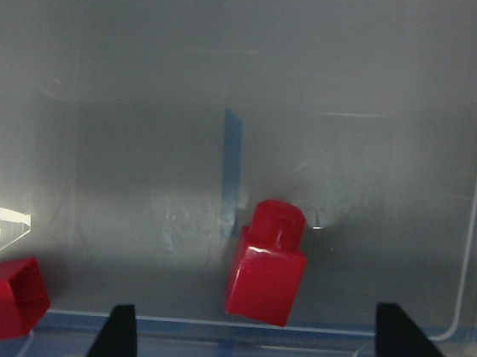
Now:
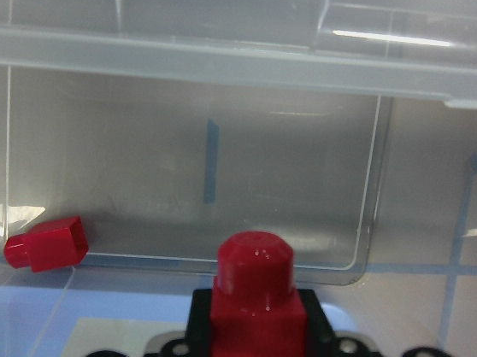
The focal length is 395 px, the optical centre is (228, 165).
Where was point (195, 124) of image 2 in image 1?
[205, 116]
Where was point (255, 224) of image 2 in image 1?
hidden
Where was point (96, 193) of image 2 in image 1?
[59, 222]
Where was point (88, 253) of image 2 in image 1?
[50, 311]
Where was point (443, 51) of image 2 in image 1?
out of view
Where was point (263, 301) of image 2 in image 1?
moved
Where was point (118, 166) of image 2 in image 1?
[91, 183]
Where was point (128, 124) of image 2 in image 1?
[104, 118]
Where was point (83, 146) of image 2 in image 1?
[38, 152]
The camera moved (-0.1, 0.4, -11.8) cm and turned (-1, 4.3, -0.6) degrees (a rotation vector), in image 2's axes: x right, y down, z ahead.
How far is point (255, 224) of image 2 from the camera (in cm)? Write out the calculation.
Same point in image 1: hidden, so can't triangulate
Depth by eye ≈ 35.0 cm
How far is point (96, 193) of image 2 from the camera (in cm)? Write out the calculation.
Same point in image 1: (59, 222)
Lens distortion: small
Without the rotation = (59, 222) rotated by (1, -4.3, 0.6) degrees = (23, 215)
Disparity in x = 23 - 96 = -73 px
Pixels from centre = 23 - 228 = -205 px
Depth = (focal length × move right - pixels from centre × move ahead) / disparity = (395 × (-0.1) - (-205) × (-11.8)) / (-73) = (-39.5 - 2419) / (-73) = -2458.5 / (-73) = 33.7 cm
